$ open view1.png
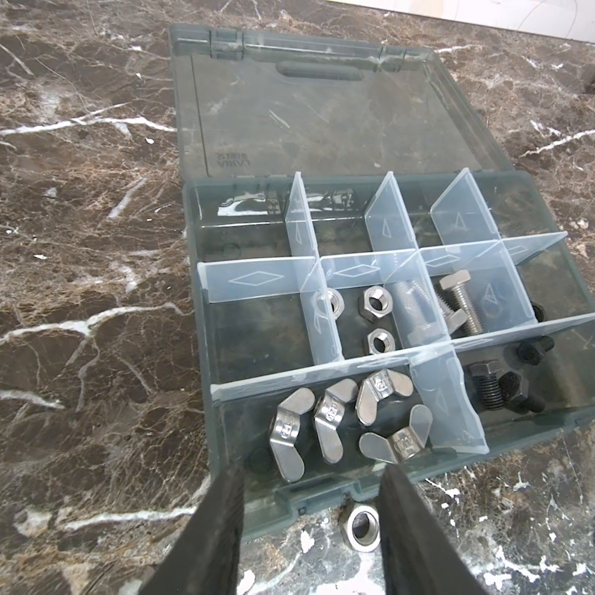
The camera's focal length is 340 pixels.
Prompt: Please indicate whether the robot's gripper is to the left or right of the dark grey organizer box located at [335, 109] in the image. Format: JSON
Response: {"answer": "left"}

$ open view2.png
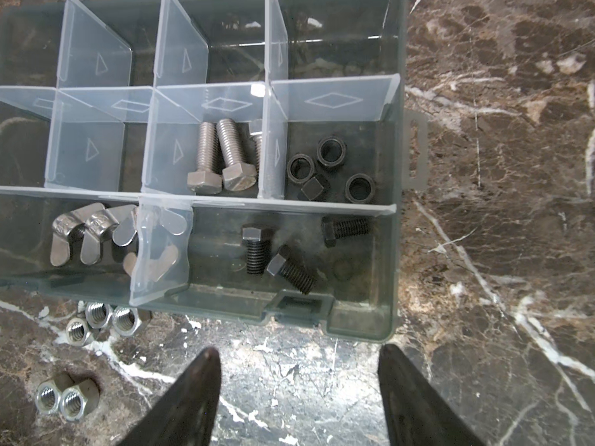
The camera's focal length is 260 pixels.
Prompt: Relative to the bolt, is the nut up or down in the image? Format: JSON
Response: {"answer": "down"}

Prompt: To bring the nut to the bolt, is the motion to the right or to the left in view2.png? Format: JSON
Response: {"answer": "right"}

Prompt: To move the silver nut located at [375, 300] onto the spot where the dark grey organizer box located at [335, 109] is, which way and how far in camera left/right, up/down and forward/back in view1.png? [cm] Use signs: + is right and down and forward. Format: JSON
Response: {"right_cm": -3, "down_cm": -18, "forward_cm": 7}

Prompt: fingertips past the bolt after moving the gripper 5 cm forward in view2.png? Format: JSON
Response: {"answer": false}

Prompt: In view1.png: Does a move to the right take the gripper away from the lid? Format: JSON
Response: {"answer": true}

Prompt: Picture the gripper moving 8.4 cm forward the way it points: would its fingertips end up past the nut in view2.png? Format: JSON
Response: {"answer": true}

